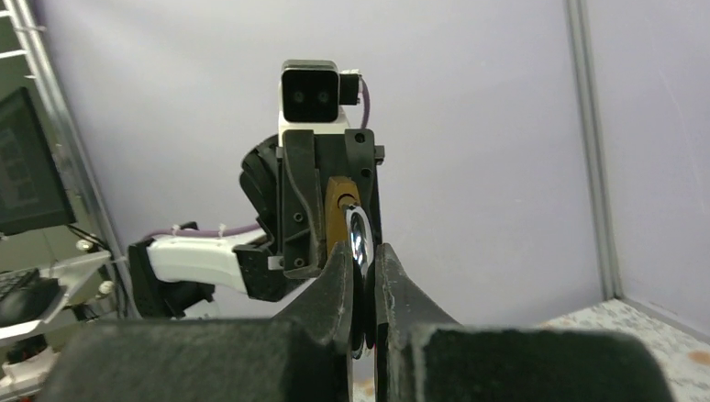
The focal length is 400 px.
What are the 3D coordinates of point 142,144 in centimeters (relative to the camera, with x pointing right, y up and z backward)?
(-40.3, 10.7, -76.4)

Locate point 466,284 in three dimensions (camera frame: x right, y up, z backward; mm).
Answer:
(252, -189, -886)

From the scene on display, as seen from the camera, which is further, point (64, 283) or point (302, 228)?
point (64, 283)

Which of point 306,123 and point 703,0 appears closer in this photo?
point 306,123

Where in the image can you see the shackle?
(358, 228)

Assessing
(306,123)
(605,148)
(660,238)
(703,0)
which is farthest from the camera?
(605,148)

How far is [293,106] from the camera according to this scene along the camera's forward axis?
0.294 metres

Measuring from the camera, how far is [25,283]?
688 millimetres

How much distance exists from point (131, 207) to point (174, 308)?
1.114 ft

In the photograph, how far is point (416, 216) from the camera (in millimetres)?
849

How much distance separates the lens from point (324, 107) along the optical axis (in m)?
0.299

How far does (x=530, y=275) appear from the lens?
2.962ft

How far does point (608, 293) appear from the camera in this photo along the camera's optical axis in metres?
0.920

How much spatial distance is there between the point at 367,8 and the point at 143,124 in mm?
484

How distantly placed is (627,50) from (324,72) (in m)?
0.722

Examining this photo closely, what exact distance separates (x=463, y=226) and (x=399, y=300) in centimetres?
81.0

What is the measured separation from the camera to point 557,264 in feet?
2.977

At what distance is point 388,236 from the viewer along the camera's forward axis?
2.782 ft
